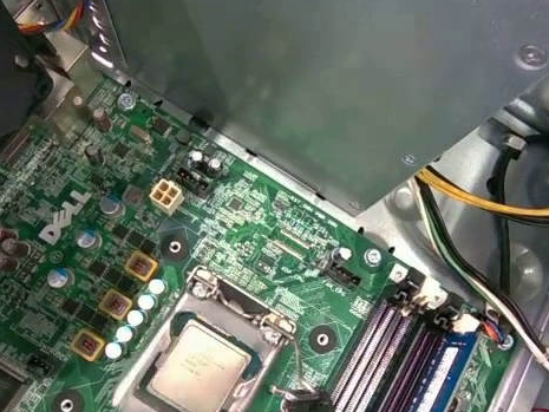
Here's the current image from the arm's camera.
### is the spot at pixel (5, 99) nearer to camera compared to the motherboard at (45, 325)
Yes.

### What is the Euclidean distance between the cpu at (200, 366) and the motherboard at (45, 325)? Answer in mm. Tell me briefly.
The estimated distance from the motherboard at (45, 325) to the cpu at (200, 366) is 65mm.

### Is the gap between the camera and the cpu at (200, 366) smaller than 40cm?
Yes.

